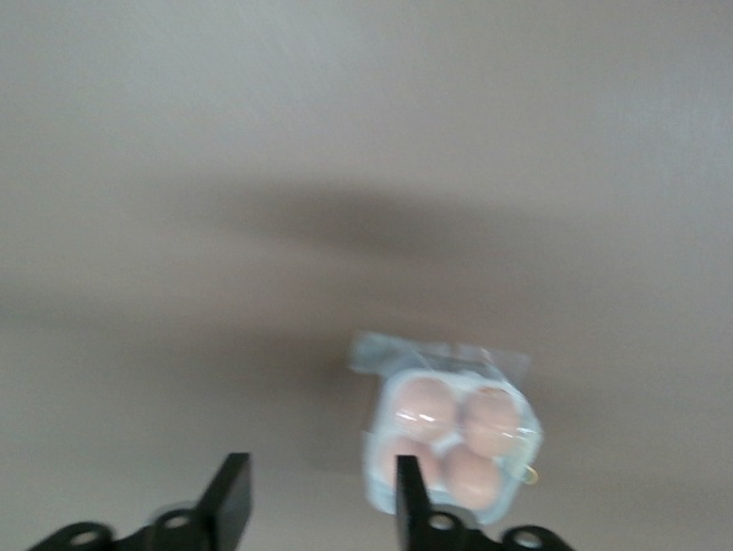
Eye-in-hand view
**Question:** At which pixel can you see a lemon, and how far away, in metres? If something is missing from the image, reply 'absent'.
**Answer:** absent

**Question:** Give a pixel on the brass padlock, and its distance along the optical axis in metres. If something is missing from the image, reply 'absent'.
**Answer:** absent

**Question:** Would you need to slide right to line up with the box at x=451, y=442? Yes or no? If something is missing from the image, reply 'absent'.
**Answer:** Yes

